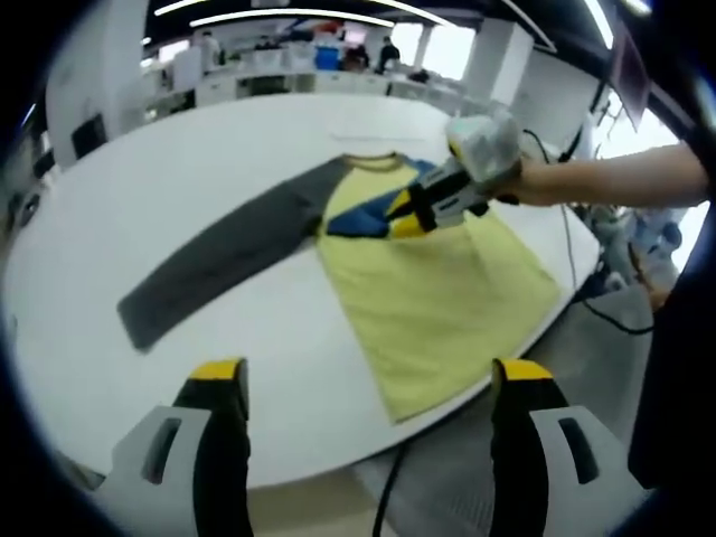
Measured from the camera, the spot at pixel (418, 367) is 21.4 cm away.
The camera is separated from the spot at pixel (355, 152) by 48.7 cm.
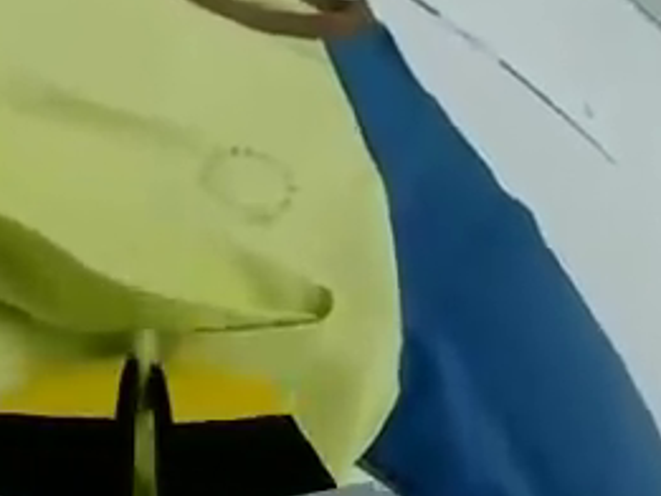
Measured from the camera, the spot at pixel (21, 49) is 16.1 cm away.
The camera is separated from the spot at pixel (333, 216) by 18.9 cm.
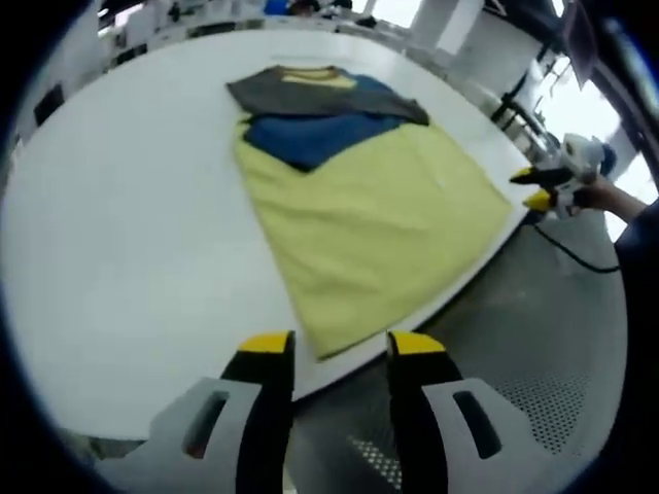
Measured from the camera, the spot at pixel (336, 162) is 21.0 cm away.
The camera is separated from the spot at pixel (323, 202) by 18.1 cm.
